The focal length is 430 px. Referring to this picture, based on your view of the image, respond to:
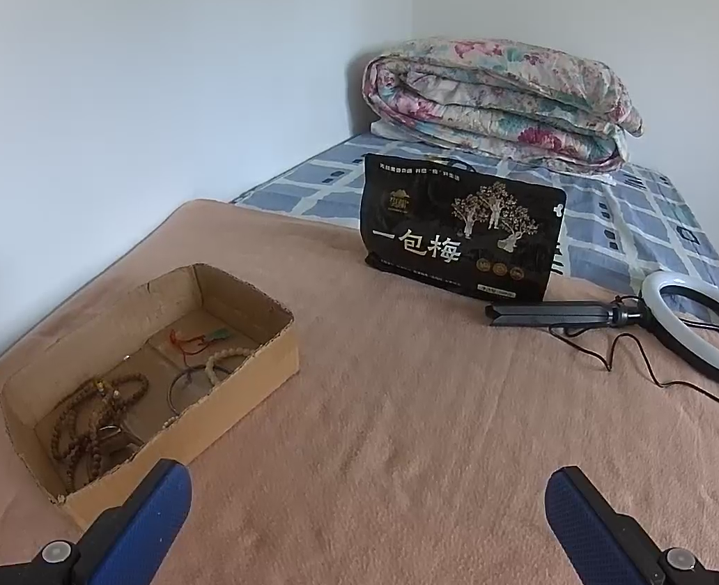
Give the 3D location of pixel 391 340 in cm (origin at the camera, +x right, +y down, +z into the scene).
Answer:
(3.3, 5.0, 44.1)

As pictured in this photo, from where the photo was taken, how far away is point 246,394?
0.339 m

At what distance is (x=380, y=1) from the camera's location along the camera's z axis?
111.8 cm

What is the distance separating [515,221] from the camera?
1.465ft

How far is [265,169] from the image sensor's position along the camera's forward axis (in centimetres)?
88.1

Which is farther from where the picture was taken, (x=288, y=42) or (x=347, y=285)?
(x=288, y=42)

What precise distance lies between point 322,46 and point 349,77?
170 mm

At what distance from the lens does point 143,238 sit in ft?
2.059

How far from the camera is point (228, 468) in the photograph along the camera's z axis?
1.015ft

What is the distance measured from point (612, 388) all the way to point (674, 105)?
135.1cm

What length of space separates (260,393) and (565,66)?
1015mm

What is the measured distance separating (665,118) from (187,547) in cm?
170.6

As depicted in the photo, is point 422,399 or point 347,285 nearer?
point 422,399

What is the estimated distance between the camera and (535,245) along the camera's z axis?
0.439 meters

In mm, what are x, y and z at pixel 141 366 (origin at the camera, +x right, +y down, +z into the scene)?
(-224, 71, 394)

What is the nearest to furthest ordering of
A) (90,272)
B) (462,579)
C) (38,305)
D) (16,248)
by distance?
(462,579) → (16,248) → (38,305) → (90,272)

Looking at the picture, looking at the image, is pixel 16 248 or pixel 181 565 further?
pixel 16 248

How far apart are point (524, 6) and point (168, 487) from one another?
1.635 m

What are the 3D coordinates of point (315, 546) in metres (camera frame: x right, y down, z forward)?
(-0.031, 0.174, 0.258)

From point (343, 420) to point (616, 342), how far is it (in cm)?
33.6

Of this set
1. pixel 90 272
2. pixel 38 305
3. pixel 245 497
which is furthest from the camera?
pixel 90 272

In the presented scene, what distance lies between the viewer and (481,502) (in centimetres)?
28.7

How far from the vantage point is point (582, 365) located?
412 mm
